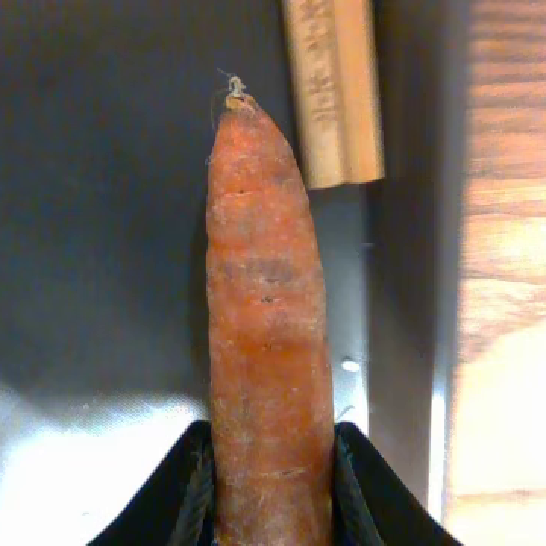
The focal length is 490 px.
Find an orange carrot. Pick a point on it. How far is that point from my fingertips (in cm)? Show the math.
Where the fingertips would meet: pixel (260, 448), depth ≈ 9.5 cm
Orange carrot: pixel (267, 293), depth ≈ 8.3 cm
Ahead = object depth - fingertip depth = 8.3 - 9.5 = -1.2 cm
Right of the fingertips ≈ 0.1 cm
Down from the fingertips ≈ -3.0 cm
Straight-line distance = sqrt(ahead^2 + right^2 + down^2) = sqrt((-1.2)^2 + 0.1^2 + (-3.0)^2) = 3.2 cm
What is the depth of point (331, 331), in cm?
11.1
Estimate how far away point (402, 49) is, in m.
0.095
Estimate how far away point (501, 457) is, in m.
0.131
